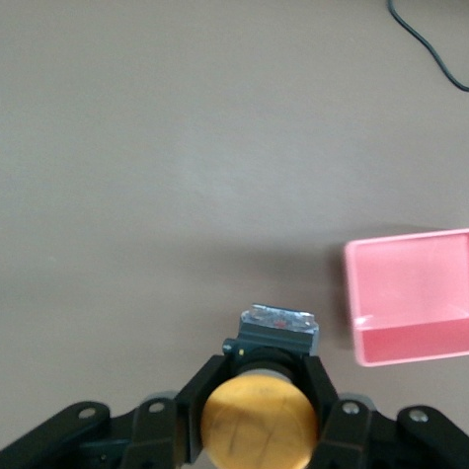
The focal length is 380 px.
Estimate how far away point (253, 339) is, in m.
0.17
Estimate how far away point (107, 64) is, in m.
0.37
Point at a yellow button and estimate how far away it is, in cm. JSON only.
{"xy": [260, 424], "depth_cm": 12.3}
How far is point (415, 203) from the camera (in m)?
0.39
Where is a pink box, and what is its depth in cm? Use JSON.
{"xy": [433, 294], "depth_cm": 39.5}
